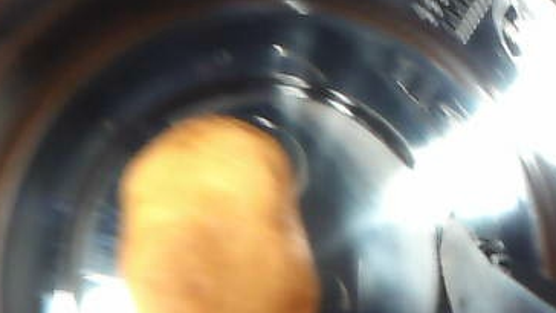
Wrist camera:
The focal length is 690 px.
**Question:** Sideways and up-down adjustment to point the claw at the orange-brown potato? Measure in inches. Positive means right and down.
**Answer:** (0.1, 1.3)

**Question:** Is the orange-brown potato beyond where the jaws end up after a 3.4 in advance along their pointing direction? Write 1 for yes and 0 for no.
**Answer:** 0

